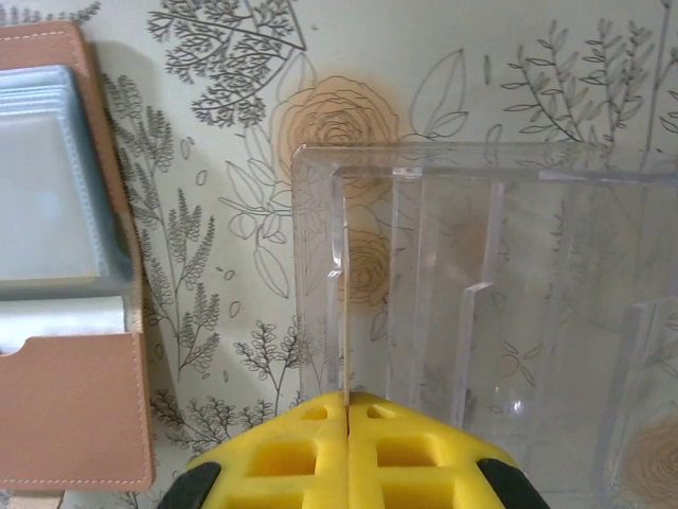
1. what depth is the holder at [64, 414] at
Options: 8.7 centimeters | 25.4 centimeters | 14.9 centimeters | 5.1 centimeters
14.9 centimeters
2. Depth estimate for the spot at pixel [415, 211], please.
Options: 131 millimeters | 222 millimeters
131 millimeters
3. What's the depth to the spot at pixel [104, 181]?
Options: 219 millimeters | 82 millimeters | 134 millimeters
134 millimeters
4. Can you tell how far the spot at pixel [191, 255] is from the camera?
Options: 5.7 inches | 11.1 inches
5.7 inches
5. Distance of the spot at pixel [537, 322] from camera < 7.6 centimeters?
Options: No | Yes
No
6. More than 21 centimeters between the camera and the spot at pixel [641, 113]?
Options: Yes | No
No
